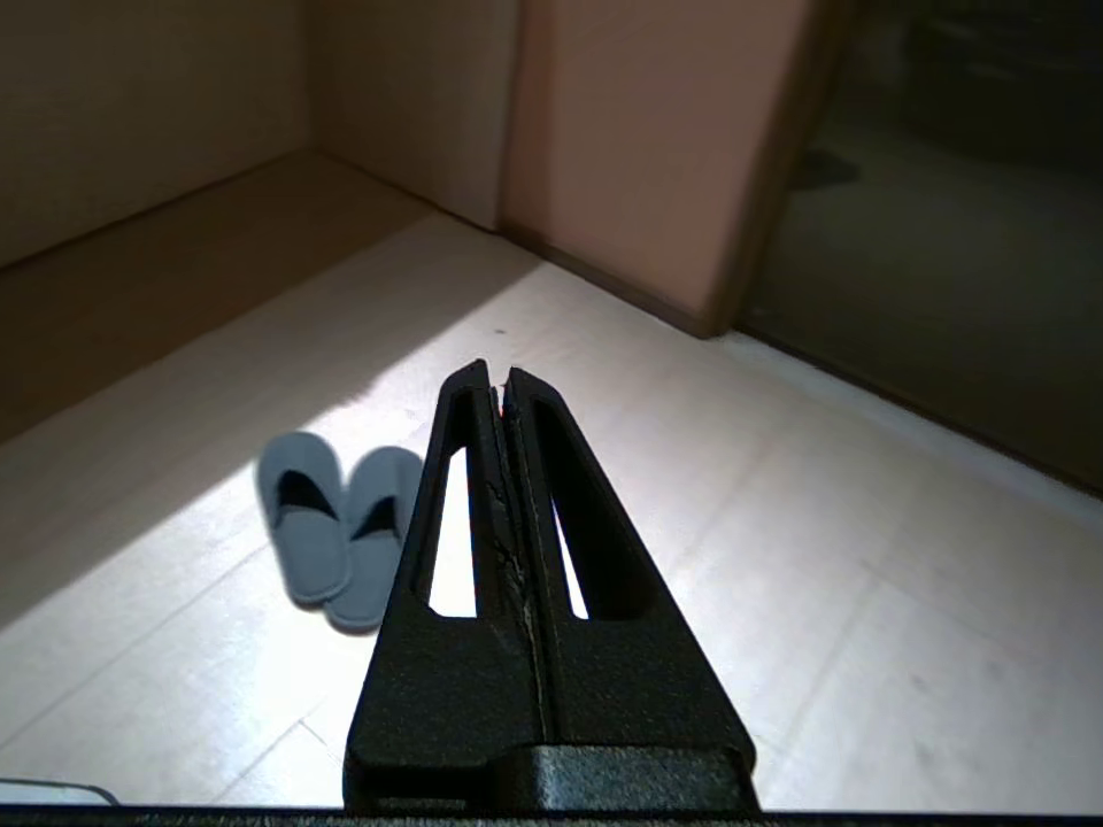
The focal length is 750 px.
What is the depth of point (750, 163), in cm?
107.7
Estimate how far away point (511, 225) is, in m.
1.44
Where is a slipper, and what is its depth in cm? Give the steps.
Location: (297, 461)
Edge pixels: (266, 524), (337, 513)
Span in pixels = √((337 − 266)² + (524 − 513)²) = 72 px
Real span ≈ 8.9 cm
Distance from the camera = focal length × real span ÷ span in pixels = 750 × 8.9 ÷ 72 = 92.7 cm
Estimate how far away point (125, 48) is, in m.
1.27
